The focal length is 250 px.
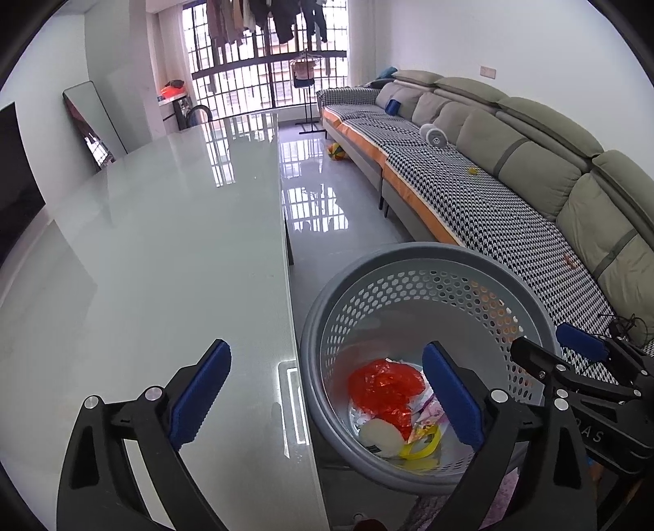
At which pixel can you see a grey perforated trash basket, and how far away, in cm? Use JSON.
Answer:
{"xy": [425, 254], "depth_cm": 28.7}

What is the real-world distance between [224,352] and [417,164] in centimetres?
115.6

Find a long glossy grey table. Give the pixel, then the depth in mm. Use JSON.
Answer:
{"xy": [163, 244], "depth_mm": 269}

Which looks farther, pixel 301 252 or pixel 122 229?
pixel 301 252

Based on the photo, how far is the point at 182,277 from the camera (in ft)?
0.749

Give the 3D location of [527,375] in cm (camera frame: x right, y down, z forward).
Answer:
(23.1, 11.9, 20.1)

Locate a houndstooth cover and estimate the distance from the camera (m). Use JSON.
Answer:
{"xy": [490, 204], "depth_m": 0.809}

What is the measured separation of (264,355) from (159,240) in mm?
228

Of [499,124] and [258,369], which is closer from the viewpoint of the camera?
[258,369]

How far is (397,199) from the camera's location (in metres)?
1.207

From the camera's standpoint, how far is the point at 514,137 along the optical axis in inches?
35.18

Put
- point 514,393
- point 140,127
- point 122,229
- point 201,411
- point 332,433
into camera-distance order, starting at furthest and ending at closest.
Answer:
point 140,127 > point 122,229 > point 514,393 > point 332,433 > point 201,411

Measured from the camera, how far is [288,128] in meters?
3.040

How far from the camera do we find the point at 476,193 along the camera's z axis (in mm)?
856

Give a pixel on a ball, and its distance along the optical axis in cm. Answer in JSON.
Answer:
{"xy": [337, 152], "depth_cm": 208.4}

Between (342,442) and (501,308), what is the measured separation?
24.9 centimetres

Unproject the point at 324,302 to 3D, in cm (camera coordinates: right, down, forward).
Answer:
(-0.2, 2.8, 23.6)

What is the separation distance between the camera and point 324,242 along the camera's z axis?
1.382 meters

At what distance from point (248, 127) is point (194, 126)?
2685mm

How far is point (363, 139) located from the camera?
137.7 cm

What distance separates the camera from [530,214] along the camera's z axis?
0.790 metres
